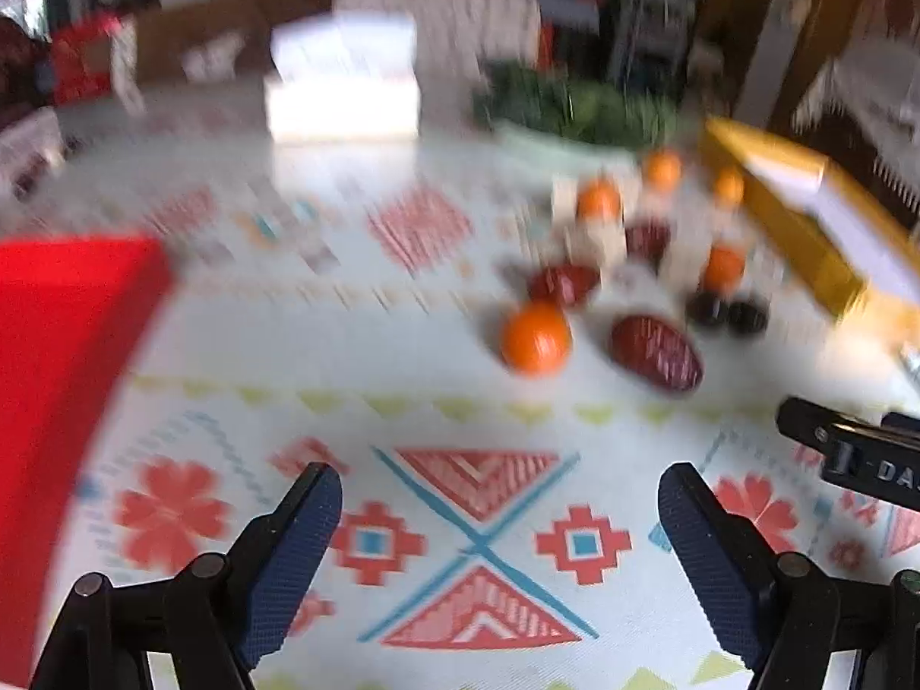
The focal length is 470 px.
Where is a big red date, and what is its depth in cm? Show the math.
Position in the image: (656, 353)
Edges: (640, 379), (672, 325)
Span in pixels = sqrt((672 - 640)^2 + (379 - 325)^2) = 63 px
Physical span ≈ 2.9 cm
Distance = focal length * physical span / span in pixels = 470 * 2.9 / 63 = 21.6 cm
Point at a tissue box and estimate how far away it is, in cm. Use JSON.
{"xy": [343, 102], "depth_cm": 35.4}
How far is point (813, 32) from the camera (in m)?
1.745
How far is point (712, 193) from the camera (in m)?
0.404
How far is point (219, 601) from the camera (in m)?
0.060
